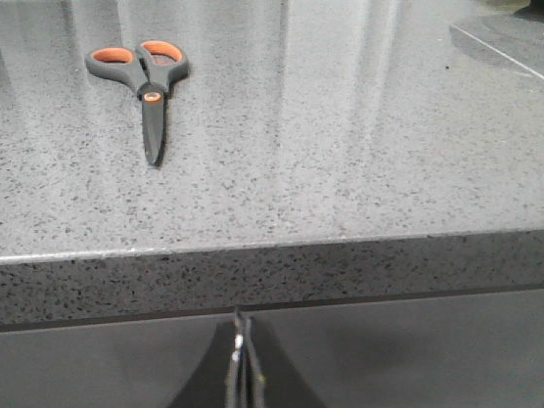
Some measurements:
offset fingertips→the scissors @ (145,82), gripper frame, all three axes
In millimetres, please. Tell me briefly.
69 mm to the left, 45 mm up and 264 mm forward, gripper frame.
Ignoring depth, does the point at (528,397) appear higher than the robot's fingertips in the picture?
No.
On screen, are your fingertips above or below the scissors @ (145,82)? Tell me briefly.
In the 2D image, the fingertips are below the scissors @ (145,82).
